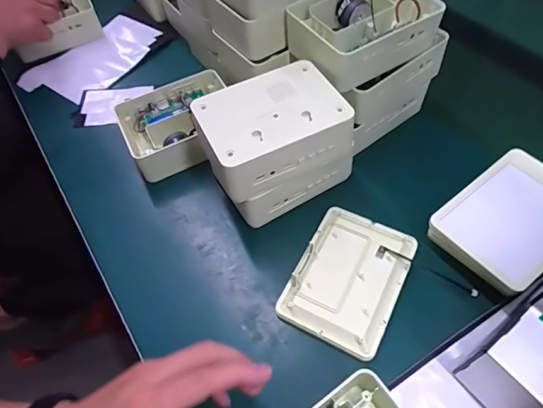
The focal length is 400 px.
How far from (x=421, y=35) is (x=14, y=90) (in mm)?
569

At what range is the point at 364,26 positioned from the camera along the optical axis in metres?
0.431

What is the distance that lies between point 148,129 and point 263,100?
17.8 centimetres

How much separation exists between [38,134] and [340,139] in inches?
17.24

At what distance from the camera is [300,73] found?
421 mm

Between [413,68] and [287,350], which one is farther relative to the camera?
[413,68]

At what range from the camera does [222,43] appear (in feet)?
1.663

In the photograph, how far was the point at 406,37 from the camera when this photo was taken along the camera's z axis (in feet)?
1.364

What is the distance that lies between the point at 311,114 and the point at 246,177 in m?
0.088

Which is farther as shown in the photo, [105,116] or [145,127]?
[105,116]

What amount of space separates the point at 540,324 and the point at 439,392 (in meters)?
0.104

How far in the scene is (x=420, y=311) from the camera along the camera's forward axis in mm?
381

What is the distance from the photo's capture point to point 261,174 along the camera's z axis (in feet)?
1.241

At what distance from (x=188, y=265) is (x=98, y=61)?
0.406 metres

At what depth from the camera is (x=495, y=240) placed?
381mm

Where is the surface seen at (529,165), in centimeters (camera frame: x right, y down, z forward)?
(26.2, -3.9, 40.7)

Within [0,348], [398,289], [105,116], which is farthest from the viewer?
[0,348]

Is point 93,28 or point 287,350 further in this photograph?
point 93,28

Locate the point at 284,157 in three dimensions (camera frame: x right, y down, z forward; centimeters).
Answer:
(1.2, -4.3, 37.6)

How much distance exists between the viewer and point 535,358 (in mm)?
280

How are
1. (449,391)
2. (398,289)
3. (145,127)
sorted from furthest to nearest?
(145,127), (398,289), (449,391)

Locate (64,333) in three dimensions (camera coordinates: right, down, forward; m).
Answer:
(-0.464, 0.290, 0.896)

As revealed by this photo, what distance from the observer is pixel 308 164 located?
400 millimetres
